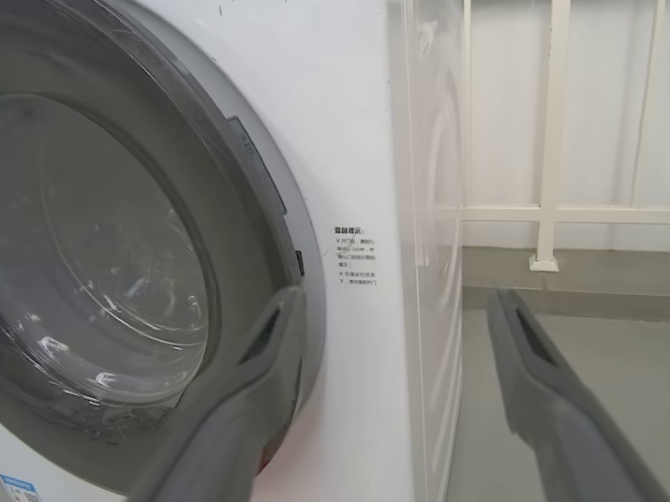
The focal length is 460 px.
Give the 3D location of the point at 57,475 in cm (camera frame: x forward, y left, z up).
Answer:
(62.5, 34.9, -28.4)

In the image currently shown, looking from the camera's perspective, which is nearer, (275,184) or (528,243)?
(275,184)

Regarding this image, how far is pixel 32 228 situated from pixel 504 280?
0.978 meters

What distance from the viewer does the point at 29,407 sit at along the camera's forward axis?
514mm

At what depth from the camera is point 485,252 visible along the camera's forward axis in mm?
1255

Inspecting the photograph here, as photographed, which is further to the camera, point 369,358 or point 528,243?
point 528,243

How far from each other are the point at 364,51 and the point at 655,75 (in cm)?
100.3

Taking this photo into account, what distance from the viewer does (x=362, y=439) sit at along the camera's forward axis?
1.375ft

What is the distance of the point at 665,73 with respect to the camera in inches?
37.64

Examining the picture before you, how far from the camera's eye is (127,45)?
0.282 meters

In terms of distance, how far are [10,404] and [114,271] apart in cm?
17.8

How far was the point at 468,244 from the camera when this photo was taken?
4.159 ft

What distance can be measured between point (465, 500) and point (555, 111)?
79.5cm

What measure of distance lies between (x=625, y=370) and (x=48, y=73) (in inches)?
40.64

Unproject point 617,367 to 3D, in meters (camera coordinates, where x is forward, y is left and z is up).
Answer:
(0.900, -0.576, -0.240)

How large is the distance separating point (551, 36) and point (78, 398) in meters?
1.031

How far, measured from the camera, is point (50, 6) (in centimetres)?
28.8

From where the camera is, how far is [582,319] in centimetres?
107.4

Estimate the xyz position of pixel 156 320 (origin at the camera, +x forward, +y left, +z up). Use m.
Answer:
(0.515, 0.188, -0.074)

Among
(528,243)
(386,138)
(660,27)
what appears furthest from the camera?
(528,243)

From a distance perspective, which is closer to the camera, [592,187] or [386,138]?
[386,138]

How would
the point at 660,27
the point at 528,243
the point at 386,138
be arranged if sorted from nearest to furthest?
the point at 386,138
the point at 660,27
the point at 528,243

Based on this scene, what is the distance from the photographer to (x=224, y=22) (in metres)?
0.306
